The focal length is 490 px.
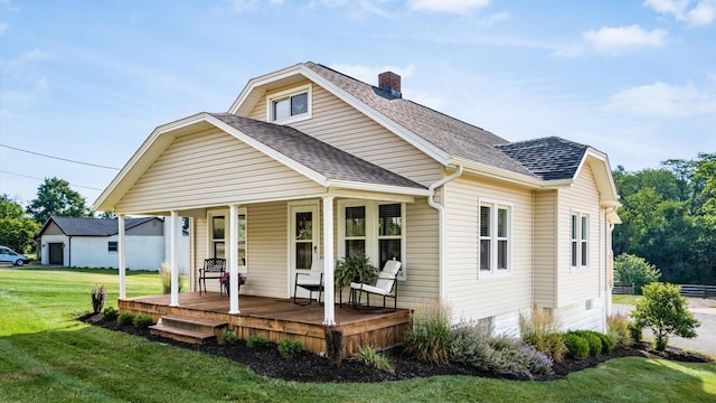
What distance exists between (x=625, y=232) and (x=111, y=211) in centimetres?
4457

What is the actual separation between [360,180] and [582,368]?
5777 millimetres

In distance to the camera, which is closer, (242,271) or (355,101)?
(355,101)

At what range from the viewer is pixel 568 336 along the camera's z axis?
10.4 metres

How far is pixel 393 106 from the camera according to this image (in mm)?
10586

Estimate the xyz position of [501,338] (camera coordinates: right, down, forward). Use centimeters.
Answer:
(251, 239, 859)

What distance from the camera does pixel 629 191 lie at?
4934cm

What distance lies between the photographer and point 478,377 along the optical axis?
7.14 metres

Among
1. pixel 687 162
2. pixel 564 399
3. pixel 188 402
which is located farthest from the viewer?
pixel 687 162

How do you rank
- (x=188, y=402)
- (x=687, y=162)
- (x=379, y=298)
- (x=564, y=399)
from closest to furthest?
(x=188, y=402) < (x=564, y=399) < (x=379, y=298) < (x=687, y=162)

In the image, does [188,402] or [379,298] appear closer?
[188,402]

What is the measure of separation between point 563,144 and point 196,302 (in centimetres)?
933

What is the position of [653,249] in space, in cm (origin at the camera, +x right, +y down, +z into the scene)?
(2506, 403, 4172)

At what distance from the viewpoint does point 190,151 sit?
9.49 meters

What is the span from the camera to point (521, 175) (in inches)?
392

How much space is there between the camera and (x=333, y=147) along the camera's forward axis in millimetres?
10016

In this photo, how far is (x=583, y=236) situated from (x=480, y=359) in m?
6.67

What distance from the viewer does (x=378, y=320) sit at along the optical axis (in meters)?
7.74

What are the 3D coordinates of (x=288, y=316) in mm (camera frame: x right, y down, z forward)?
(-1150, 1886, 8102)

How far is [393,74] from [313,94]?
282 cm

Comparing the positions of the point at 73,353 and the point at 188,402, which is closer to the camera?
the point at 188,402

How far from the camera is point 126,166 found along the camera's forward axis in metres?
10.2

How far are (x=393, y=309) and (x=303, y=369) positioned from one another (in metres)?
2.37
